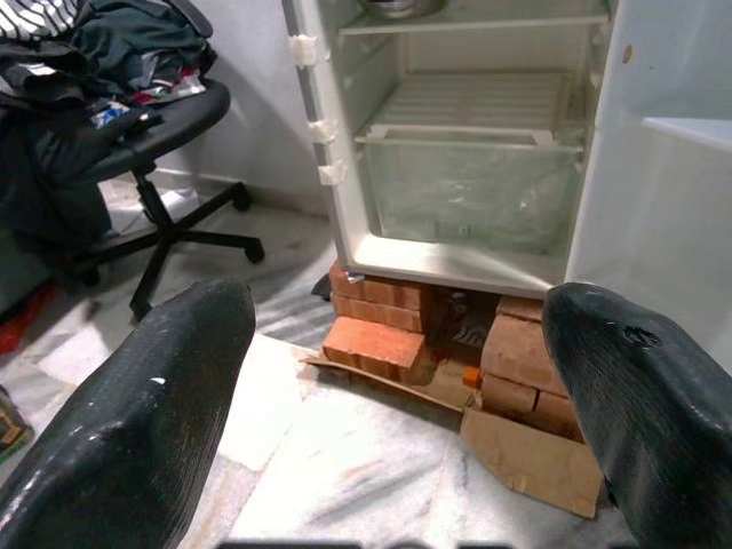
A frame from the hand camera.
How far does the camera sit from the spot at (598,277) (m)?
0.583 meters.

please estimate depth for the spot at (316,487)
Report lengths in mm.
841 millimeters.

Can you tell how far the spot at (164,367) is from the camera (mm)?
66 millimeters.

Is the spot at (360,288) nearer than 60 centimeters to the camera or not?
Nope.

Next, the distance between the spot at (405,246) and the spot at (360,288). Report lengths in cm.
13.3 centimeters.

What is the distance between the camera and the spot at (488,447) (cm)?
81.0 centimeters.

